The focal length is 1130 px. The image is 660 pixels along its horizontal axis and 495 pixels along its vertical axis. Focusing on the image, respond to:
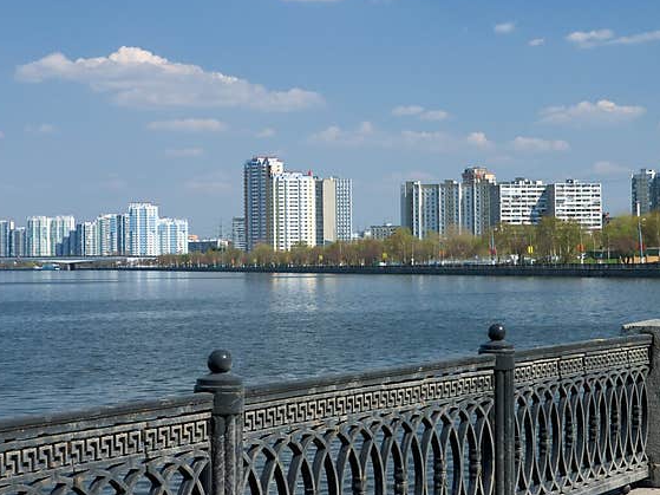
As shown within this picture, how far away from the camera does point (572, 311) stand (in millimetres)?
77065

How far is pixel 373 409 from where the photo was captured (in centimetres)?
611

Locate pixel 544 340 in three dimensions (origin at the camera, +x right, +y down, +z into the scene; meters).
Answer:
(9.52, 4.14, 49.47)

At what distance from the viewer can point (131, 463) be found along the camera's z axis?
4783 millimetres

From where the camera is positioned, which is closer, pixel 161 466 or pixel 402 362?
pixel 161 466

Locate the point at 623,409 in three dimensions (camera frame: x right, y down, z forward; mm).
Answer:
(2263, 1246, 8556)

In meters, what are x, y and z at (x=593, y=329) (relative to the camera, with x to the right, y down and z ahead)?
(13.49, 4.17, 57.11)

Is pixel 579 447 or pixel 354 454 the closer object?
pixel 354 454

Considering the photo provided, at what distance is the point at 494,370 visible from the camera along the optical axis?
22.9ft

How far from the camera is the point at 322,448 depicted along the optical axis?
5.80 meters

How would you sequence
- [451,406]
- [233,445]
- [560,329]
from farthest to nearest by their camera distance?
[560,329], [451,406], [233,445]

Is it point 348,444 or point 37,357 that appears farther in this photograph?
point 37,357

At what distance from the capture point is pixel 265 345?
5010cm

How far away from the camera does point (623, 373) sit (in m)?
8.40

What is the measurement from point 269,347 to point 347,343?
4.03m

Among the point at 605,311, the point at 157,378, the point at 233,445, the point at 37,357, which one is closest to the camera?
the point at 233,445

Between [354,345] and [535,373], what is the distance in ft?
138

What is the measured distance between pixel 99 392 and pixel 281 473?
2798cm

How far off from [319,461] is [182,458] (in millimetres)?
1068

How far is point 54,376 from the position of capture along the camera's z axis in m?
37.7

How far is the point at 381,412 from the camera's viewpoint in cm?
616

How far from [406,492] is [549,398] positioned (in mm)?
1667

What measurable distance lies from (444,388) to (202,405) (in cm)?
195
